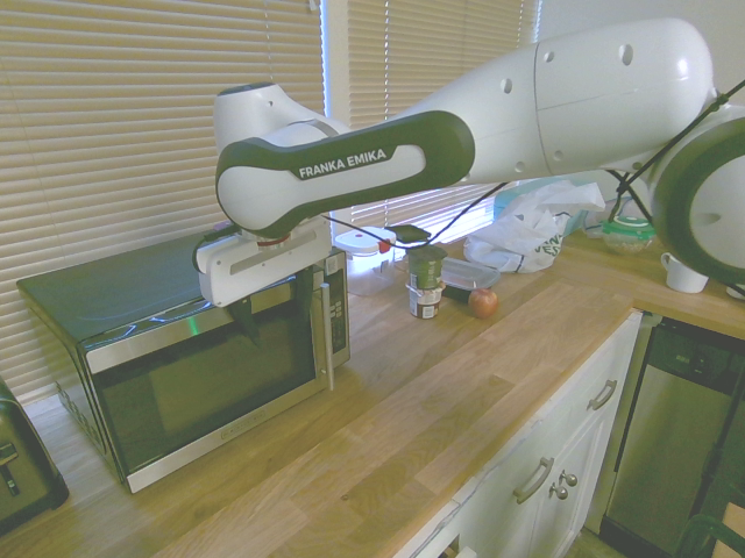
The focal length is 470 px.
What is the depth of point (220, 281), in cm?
57.5
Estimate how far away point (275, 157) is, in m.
0.414
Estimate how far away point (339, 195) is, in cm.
40.7
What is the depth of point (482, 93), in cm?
36.1
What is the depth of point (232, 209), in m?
0.444
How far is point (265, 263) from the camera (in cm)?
61.7
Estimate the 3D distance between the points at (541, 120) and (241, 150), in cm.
26.0
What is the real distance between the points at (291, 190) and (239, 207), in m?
0.058
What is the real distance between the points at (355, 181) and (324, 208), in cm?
4.1
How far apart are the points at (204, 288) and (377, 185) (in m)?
0.304
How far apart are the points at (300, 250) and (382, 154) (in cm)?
30.5
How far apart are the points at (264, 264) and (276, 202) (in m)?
0.205
